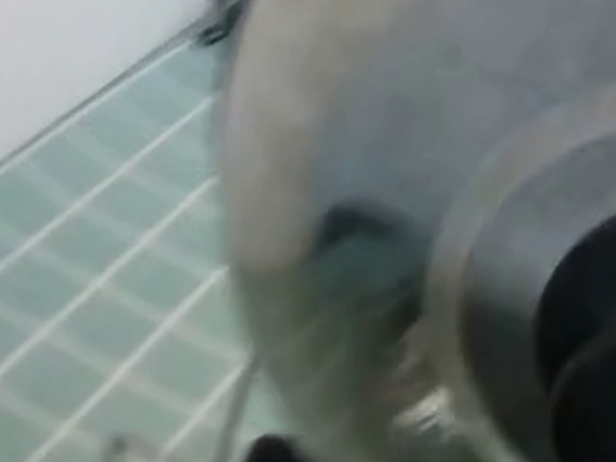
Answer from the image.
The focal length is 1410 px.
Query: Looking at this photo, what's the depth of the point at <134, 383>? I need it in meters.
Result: approximately 0.640 m
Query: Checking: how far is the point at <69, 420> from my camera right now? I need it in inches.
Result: approximately 23.9 in
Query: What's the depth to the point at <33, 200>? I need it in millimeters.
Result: approximately 730 mm
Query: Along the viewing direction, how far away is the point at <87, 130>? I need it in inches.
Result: approximately 31.6 in
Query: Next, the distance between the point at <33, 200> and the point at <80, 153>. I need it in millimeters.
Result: approximately 60 mm
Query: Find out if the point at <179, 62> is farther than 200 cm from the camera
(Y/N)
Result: N
